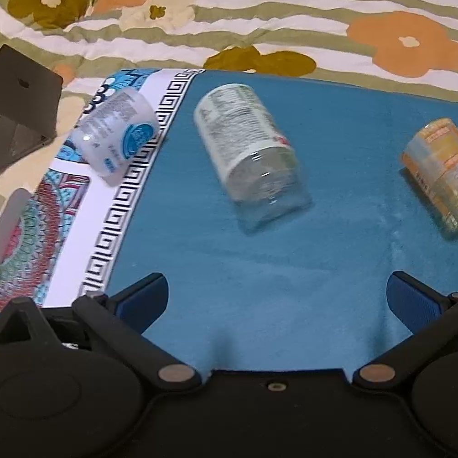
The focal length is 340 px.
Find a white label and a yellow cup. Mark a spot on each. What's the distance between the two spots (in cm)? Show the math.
White label: pixel (248, 152), depth ≈ 24.3 cm
Yellow cup: pixel (452, 174), depth ≈ 23.8 cm
Difference in the image plane ≈ 15.6 cm
Depth difference = 24.3 − 23.8 = 0.5 cm
Distance = √(difference in the image plane² + depth difference²) = √(15.6² + 0.5²) = 15.6 cm
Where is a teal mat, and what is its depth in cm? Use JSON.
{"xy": [329, 247], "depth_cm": 26.9}
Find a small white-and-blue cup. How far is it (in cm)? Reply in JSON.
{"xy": [115, 136], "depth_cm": 27.9}
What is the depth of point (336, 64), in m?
0.67
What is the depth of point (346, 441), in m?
0.04
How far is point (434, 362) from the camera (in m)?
0.06
